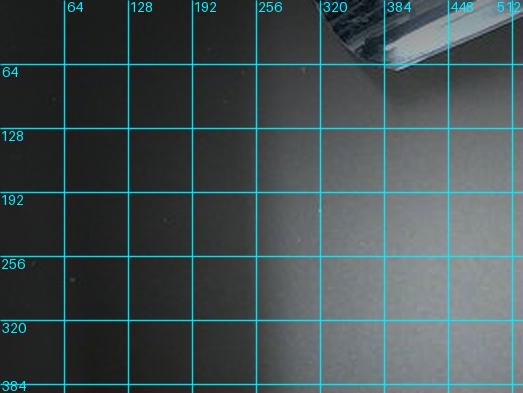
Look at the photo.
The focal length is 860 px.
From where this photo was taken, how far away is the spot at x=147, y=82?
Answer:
Close to 0.389 meters.
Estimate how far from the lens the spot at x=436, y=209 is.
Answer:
Looks like 0.379 meters.
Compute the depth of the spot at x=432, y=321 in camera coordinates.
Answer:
0.385 meters from the camera.
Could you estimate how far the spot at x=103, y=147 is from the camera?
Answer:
Roughly 0.395 meters.
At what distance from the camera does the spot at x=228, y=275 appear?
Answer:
0.395 meters.
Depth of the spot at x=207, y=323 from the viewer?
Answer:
That's 0.399 meters.
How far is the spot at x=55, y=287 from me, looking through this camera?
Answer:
Estimated at 0.407 meters.
